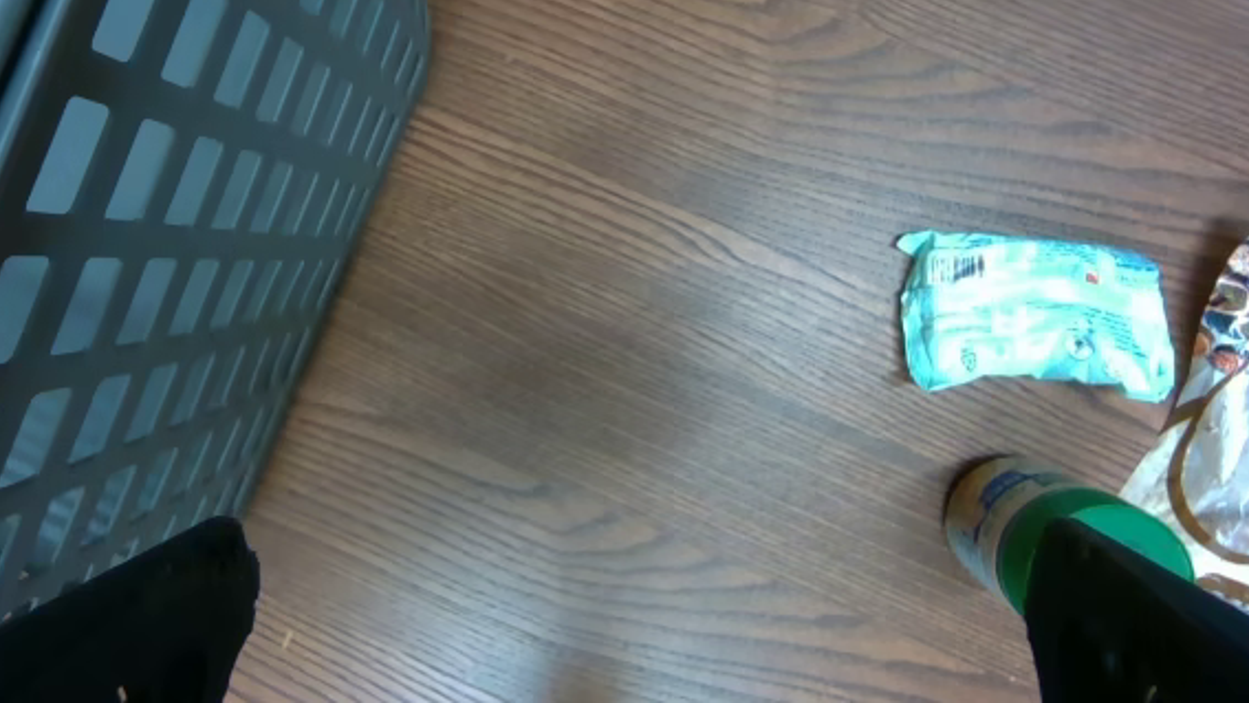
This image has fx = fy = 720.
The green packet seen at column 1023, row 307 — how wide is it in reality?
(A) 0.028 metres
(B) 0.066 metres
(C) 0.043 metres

(B)

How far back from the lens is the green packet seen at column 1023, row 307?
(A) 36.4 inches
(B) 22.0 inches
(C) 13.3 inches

(C)

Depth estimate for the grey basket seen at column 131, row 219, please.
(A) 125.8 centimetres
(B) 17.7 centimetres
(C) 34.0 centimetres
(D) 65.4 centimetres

(B)

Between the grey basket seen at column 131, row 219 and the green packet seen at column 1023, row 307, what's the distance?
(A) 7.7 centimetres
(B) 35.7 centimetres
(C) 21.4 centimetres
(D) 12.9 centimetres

(B)

